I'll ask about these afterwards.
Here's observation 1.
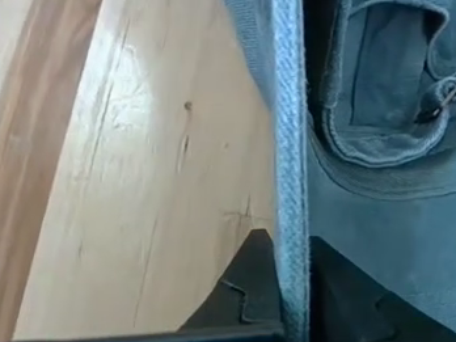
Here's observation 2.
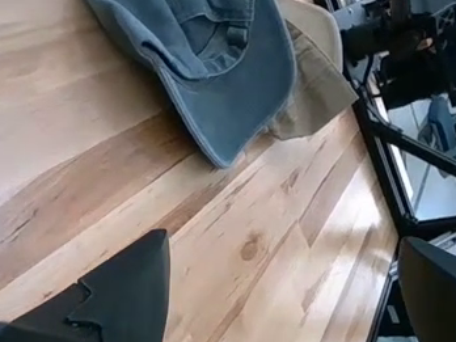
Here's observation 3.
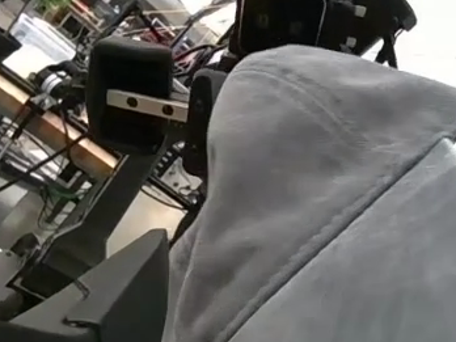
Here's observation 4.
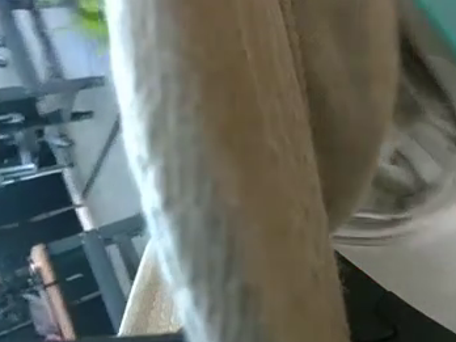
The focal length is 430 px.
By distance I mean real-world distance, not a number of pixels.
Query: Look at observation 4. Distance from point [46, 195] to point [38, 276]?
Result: Around 48.7 inches
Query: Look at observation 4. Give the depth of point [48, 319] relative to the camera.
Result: Around 101.2 inches
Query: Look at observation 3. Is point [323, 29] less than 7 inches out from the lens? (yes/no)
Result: No
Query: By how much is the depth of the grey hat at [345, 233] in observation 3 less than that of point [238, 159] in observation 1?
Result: 1.9 inches
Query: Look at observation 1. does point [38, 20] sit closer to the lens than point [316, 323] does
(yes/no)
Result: No
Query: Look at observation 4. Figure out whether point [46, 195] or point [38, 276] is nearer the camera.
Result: Point [38, 276]
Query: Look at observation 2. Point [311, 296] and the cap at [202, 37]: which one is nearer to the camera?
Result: The cap at [202, 37]
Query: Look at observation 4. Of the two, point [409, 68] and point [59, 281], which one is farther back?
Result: Point [59, 281]
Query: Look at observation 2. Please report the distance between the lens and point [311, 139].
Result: Around 22.2 inches
